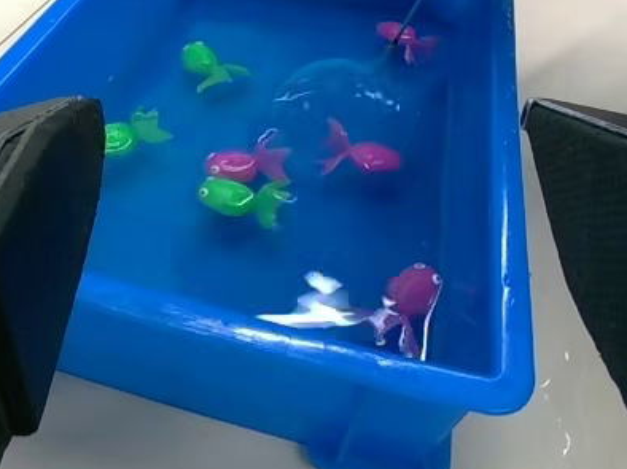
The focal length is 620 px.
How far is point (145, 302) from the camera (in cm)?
16.1
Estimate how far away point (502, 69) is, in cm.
22.9
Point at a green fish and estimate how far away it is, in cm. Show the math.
Position in the image: (225, 196)
Opposite edges: (199, 200), (278, 205)
Apparent size = √((278 − 199)² + (205 − 200)²) = 79 px
Actual size ≈ 3.2 cm
Depth = focal length × actual size / apparent size = 620 × 3.2 / 79 = 25.1 cm
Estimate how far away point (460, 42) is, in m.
0.309
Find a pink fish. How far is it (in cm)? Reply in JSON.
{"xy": [369, 156], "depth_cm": 27.3}
